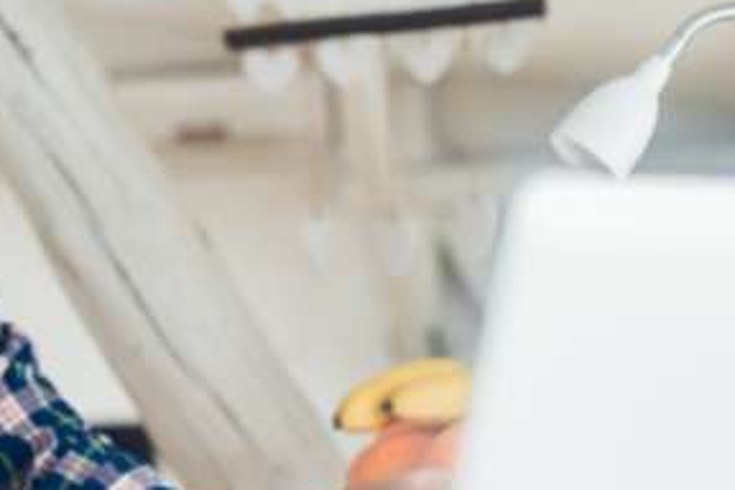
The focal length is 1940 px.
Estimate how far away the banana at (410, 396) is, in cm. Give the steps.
Endpoints: (336, 407), (470, 394)
Actual size ≈ 15.8 cm
Size in the image = sqrt((470 - 336)^2 + (407 - 394)^2) = 135 px
Depth = focal length * actual size / size in the image = 1940 * 15.8 / 135 = 227.1 cm
